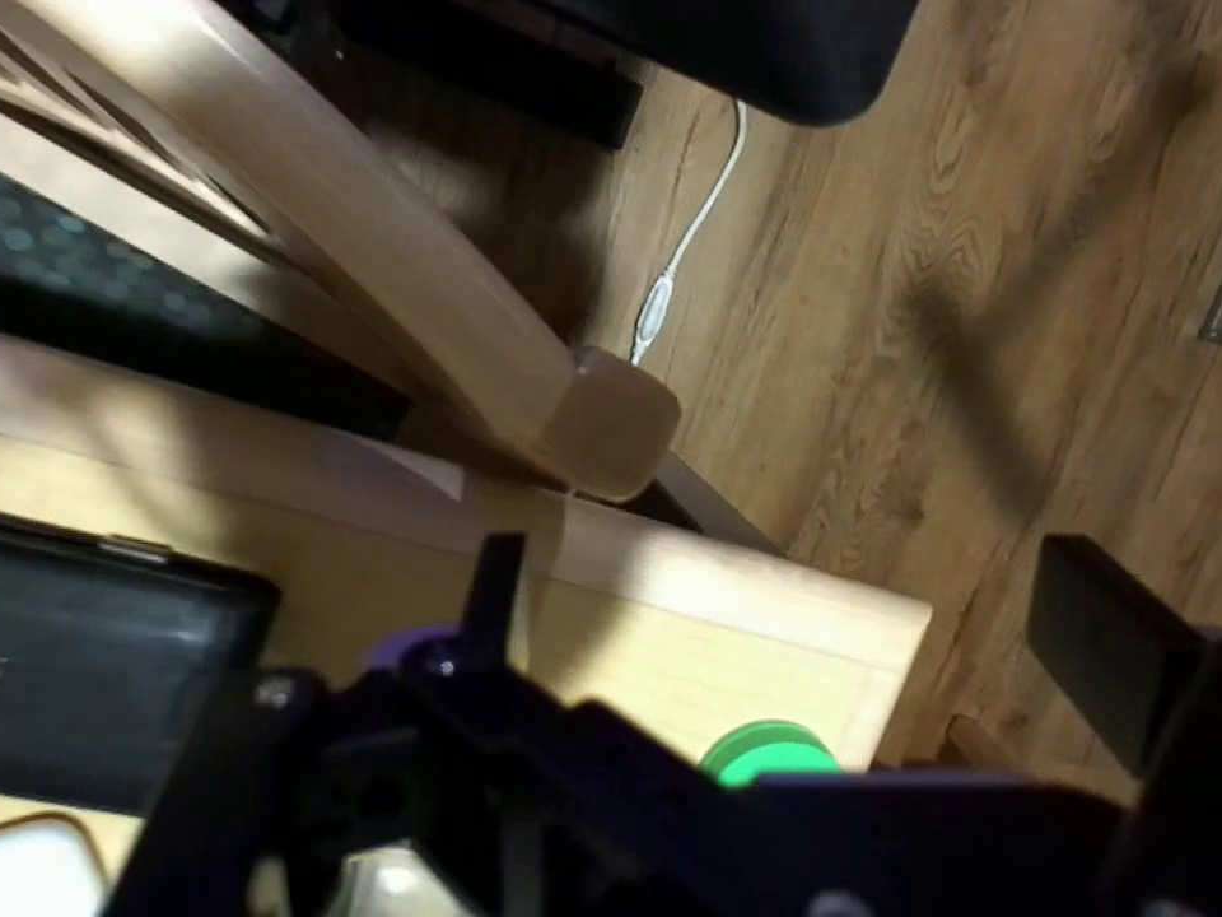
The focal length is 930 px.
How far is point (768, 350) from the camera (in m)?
1.161
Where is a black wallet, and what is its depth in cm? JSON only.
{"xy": [61, 634], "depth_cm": 28.9}
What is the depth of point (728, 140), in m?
1.086
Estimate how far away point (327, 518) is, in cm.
31.9
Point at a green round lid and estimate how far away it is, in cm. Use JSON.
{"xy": [768, 746], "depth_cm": 35.7}
